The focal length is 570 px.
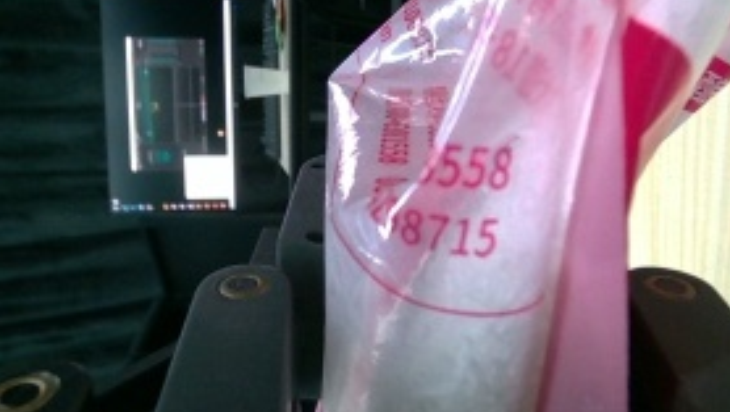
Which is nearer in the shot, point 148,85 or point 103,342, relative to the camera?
point 148,85

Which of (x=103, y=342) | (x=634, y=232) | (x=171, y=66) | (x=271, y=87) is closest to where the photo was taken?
(x=634, y=232)

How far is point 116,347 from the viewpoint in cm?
214.4

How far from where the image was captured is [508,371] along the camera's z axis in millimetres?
64

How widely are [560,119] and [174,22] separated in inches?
76.02

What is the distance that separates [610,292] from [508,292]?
0.011 metres

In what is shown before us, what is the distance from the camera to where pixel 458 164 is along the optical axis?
0.066 metres

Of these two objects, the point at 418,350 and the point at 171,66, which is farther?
the point at 171,66

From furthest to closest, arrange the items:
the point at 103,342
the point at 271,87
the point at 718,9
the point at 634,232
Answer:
the point at 103,342, the point at 271,87, the point at 634,232, the point at 718,9

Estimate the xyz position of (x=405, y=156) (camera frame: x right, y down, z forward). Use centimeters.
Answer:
(0.5, -0.6, 7.1)

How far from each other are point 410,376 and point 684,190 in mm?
262

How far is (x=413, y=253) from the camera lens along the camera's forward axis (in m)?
0.068

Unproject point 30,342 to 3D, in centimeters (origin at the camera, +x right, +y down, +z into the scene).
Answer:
(-121.9, 49.8, 210.6)

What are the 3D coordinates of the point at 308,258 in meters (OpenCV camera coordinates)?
(-0.008, 0.008, 0.087)

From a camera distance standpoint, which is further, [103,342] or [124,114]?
[103,342]

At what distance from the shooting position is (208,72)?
72.11 inches

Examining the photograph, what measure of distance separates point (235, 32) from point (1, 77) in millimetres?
837

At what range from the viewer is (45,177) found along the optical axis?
2.019 metres

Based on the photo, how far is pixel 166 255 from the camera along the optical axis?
1997 mm

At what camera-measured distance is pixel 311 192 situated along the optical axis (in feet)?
0.334

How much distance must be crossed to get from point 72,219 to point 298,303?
2223mm

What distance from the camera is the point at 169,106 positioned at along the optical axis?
1.835 meters

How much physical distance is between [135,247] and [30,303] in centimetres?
42.4
